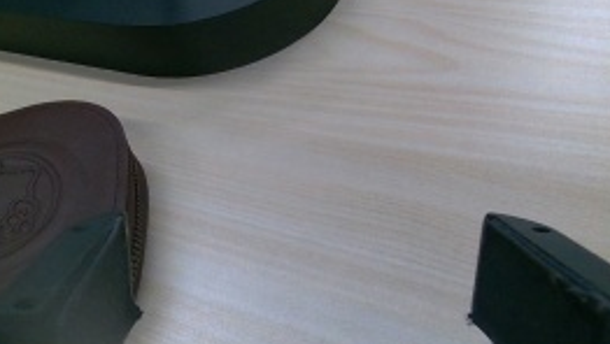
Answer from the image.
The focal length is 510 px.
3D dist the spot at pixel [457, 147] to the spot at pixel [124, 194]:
12 centimeters
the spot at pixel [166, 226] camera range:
19 centimeters
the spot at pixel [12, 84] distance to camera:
25 centimeters
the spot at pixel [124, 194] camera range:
17 centimeters
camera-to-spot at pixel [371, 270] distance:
17 centimeters
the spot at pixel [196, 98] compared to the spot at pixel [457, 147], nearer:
the spot at pixel [457, 147]
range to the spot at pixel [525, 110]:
21 centimeters
